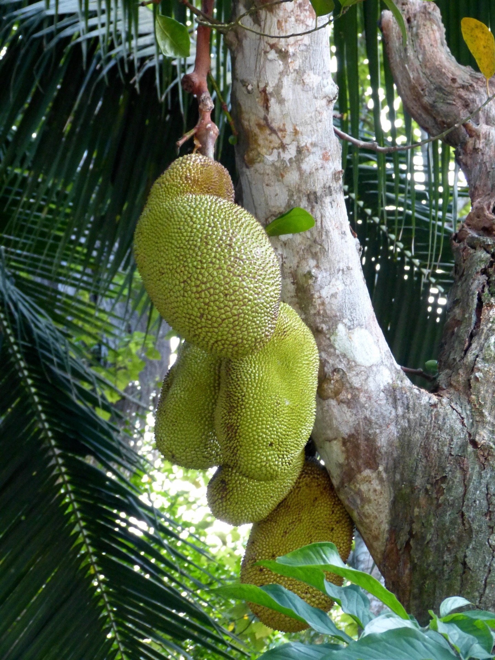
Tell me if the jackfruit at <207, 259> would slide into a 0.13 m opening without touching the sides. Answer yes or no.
No.
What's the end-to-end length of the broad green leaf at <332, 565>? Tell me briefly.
Maybe 0.24 m.
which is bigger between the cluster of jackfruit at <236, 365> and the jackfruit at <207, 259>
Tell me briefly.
In real life, the cluster of jackfruit.
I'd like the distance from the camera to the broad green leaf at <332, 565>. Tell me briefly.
Around 1.46 m.
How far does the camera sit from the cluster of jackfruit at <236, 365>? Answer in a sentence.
I'd estimate 2.18 m.
